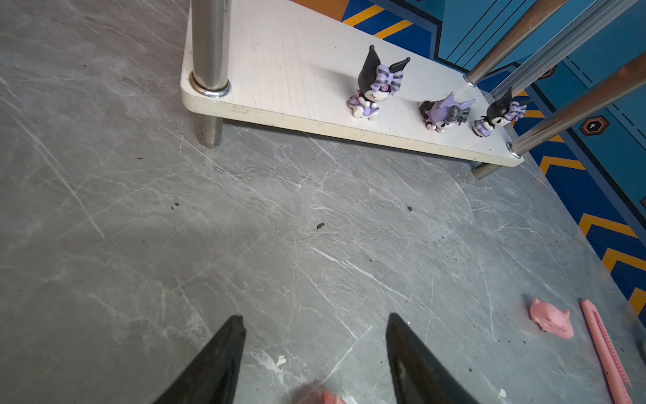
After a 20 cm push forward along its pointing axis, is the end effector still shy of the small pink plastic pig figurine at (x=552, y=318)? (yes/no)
No

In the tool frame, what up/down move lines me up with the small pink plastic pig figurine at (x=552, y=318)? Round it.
Down by 17 cm

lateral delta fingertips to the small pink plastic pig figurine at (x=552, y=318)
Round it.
Right by 31 cm

